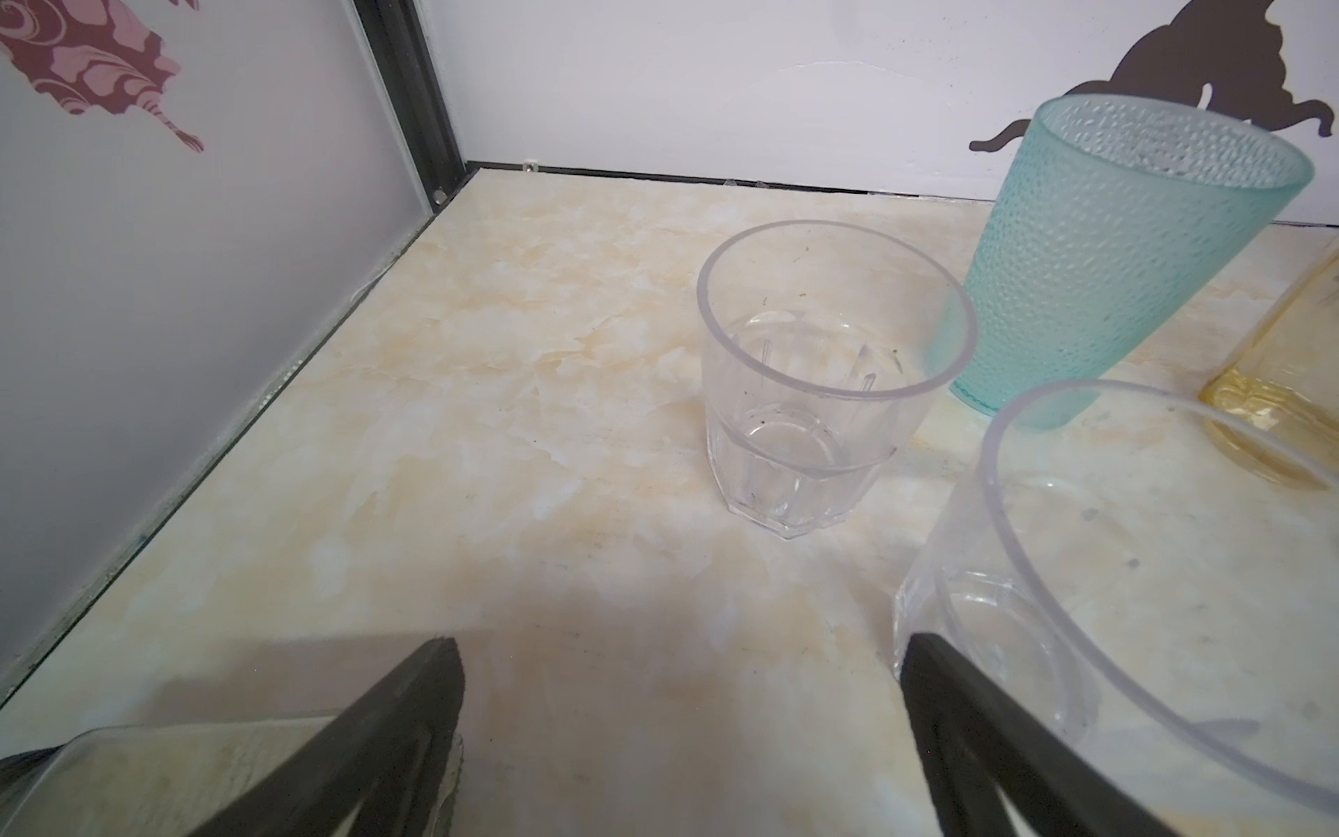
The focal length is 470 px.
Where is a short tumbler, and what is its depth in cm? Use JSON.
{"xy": [1141, 190], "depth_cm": 14.5}
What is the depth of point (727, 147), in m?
0.41
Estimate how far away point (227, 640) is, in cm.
16.4
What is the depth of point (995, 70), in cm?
35.4
